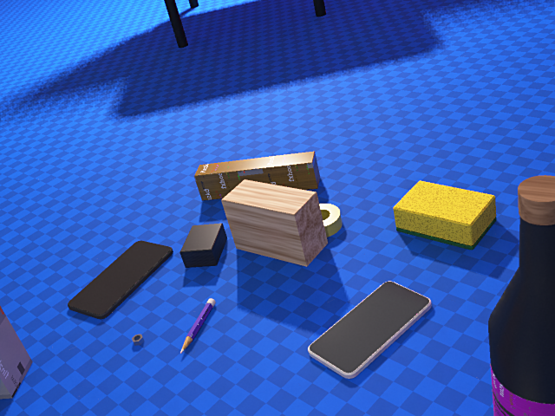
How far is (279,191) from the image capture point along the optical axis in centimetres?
90.2

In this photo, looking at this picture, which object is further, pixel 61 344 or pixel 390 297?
pixel 61 344

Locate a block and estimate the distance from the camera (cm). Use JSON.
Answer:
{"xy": [276, 221], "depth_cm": 87.5}

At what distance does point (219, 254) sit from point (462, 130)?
1.504ft

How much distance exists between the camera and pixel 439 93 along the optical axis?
4.070 feet

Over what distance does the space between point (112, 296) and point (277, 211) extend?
0.26 metres

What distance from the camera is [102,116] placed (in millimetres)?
1513

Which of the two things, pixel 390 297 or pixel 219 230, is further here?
pixel 219 230

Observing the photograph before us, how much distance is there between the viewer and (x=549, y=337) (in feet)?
1.43

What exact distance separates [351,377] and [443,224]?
0.25 m

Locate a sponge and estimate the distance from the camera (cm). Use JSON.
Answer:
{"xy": [446, 214], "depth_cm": 85.4}

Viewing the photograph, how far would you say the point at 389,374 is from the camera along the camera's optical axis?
2.320 feet

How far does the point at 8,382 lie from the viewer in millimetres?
797

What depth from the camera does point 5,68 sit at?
6.644 ft

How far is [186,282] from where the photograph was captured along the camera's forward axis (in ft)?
3.02

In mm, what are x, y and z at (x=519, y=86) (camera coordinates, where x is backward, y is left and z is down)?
(-1194, -430, -216)

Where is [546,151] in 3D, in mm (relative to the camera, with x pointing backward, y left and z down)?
(-999, -400, -84)

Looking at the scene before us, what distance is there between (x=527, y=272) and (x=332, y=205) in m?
0.54

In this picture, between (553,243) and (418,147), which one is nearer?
(553,243)
